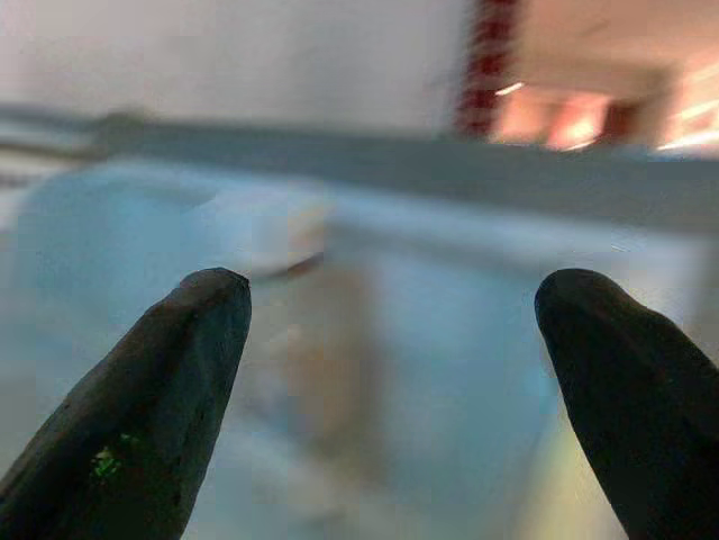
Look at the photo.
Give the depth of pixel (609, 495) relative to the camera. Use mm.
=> 75 millimetres
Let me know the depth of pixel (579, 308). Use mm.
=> 83 millimetres
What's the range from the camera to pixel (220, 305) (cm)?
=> 8.3 centimetres
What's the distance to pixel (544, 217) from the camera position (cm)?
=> 15.6 centimetres
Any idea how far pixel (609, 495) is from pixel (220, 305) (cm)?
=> 7.4 centimetres
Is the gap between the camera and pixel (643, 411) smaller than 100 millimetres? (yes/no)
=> yes
